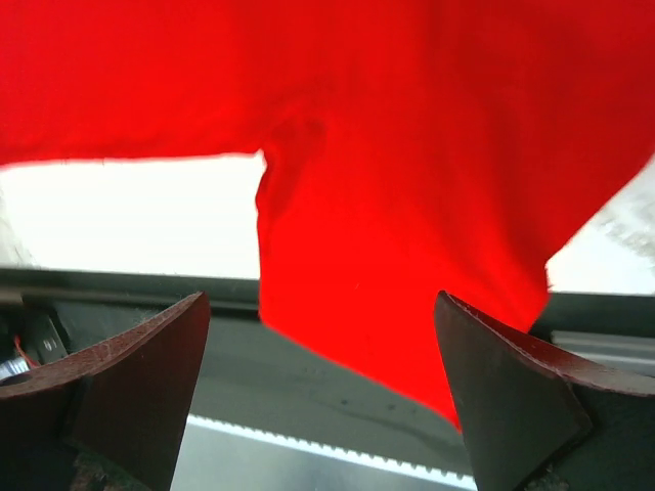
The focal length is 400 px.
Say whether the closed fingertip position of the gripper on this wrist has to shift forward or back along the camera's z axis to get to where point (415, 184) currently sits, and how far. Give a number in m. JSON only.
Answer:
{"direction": "forward", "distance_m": 0.064}

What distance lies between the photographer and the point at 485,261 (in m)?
0.216

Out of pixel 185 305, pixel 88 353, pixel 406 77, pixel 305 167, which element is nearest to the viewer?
pixel 88 353

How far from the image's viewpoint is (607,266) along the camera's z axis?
195 millimetres

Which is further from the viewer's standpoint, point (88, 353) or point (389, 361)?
point (389, 361)

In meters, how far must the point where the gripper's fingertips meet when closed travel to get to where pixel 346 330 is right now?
0.127

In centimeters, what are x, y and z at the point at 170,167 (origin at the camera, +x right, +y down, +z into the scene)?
(-10.5, -5.4, 26.9)

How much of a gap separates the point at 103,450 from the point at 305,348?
215mm

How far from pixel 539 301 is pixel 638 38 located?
4.88 inches

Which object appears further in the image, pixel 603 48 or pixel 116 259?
pixel 116 259

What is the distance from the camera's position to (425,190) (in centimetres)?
21.2

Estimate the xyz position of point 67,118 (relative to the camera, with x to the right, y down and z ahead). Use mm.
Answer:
(-185, -92, 284)

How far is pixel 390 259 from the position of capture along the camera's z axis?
0.237m

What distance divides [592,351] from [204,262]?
0.828 ft

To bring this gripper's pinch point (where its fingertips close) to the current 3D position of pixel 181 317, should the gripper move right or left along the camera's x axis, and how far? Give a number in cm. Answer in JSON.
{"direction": "left", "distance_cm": 4.2}

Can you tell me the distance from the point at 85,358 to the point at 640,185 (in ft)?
0.717

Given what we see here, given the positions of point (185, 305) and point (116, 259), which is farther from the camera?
point (116, 259)

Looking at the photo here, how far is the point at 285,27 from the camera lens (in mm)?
202

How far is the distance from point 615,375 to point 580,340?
17.1cm

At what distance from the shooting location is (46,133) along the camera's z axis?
298mm

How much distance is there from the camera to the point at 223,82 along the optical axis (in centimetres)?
22.8

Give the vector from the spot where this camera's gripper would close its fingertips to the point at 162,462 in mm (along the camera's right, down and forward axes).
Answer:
(-42, 37, -43)

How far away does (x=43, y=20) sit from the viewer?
0.255 meters

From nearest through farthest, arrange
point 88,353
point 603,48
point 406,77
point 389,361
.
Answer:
point 88,353, point 603,48, point 406,77, point 389,361

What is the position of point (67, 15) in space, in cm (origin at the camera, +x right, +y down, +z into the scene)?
(-16.1, -14.4, 24.7)

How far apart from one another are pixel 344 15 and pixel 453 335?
15.5 centimetres

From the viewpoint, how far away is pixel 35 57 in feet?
0.890
